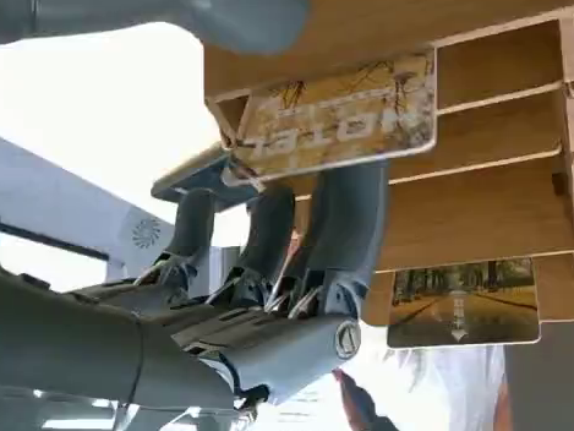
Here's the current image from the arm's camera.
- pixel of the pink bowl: No pink bowl visible.
